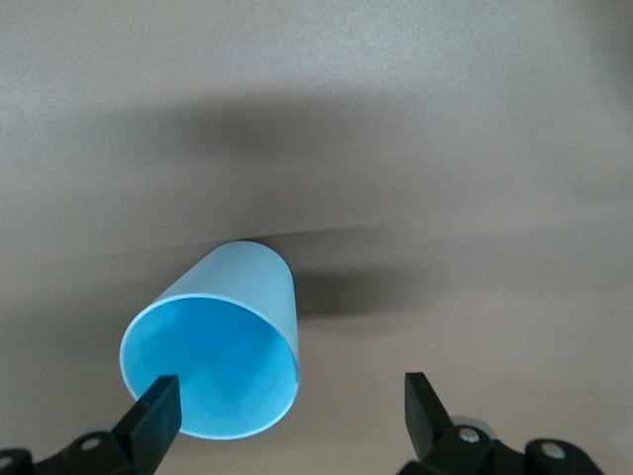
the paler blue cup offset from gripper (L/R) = 4 cm left
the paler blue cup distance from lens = 20 cm
